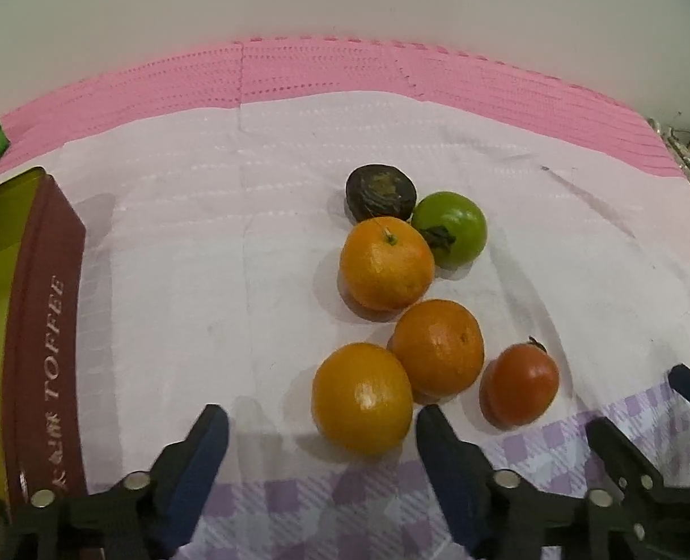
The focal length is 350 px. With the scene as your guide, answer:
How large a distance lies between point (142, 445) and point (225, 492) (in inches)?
1.56

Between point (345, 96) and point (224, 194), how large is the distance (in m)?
0.127

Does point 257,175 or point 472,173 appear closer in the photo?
point 257,175

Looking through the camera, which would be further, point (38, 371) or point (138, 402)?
point (138, 402)

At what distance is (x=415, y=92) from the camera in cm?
26.9

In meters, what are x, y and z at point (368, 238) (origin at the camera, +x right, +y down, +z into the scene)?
(0.009, -0.017, 0.140)

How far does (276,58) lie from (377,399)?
31.4cm

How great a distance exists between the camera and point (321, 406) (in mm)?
111

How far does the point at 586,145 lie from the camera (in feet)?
0.968

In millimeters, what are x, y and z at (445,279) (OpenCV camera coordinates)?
(51, -1, 172)

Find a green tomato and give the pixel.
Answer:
(453, 226)

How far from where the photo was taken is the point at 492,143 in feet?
0.761

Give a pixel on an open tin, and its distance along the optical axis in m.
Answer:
[42,331], 0.103 m

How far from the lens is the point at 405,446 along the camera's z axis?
12.8 cm

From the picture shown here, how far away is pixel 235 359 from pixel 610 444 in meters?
0.182

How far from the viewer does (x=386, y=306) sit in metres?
0.142

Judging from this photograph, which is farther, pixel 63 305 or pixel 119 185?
pixel 119 185

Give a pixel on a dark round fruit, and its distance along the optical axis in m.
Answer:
(381, 192), 0.170 m

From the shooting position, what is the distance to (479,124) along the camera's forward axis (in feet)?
0.817

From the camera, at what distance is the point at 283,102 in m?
0.237
